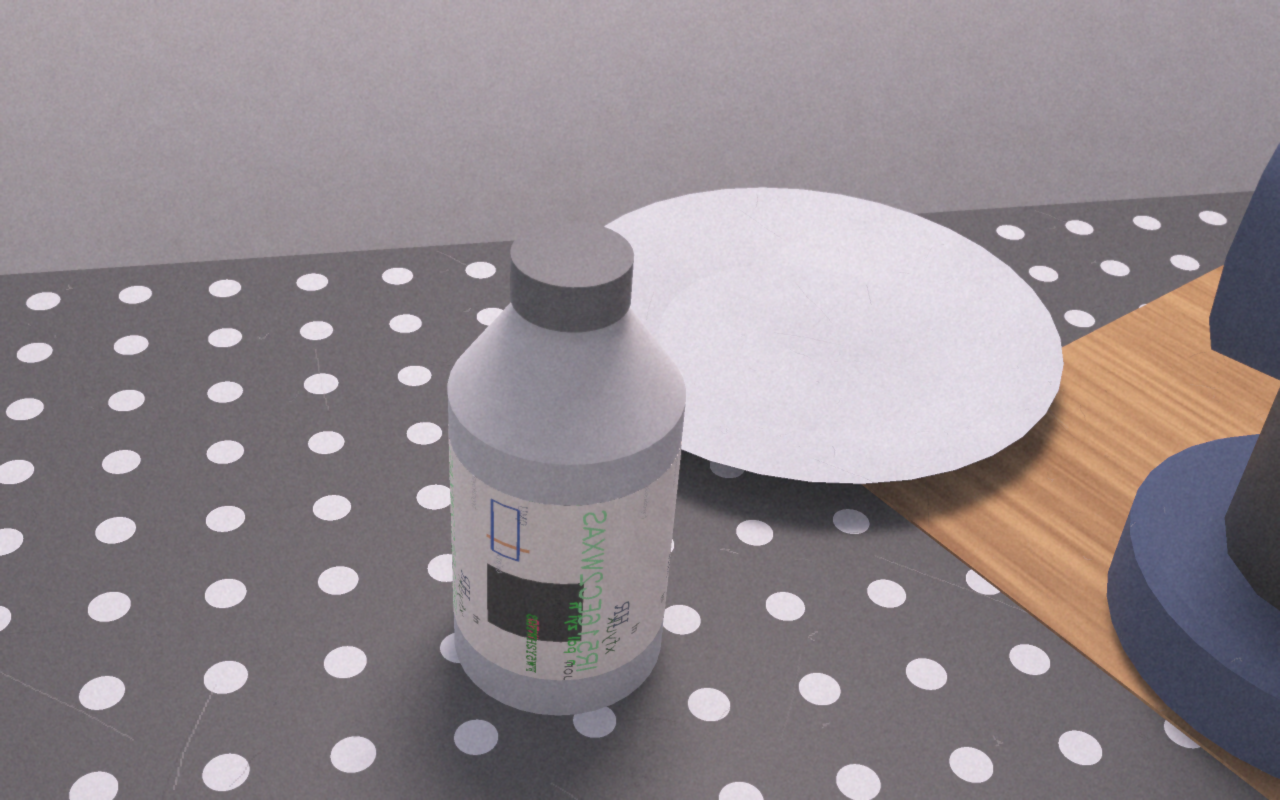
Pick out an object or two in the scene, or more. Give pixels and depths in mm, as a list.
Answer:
- plate [838, 334]: 553 mm

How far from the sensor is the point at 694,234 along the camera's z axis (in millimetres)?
591

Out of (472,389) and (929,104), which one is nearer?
(472,389)

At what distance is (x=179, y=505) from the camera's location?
18.24 inches

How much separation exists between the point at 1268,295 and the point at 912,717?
0.499 ft

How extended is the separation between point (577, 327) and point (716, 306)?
0.226m

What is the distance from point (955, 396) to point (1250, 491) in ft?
0.419

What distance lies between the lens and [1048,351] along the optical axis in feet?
1.746

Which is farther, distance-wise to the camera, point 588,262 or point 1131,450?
point 1131,450

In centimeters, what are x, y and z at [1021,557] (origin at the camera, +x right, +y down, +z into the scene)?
(12.4, 5.1, 46.6)

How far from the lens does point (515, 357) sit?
0.350 m

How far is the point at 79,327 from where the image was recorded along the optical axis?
536 millimetres

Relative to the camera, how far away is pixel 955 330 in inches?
21.86

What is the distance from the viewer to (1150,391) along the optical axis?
1.781 ft

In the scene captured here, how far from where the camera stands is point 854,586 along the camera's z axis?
17.83 inches

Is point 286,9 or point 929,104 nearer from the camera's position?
point 286,9

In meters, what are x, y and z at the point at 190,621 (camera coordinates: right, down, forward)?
(-0.133, 0.066, 0.424)

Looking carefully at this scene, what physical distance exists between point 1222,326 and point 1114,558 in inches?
4.17
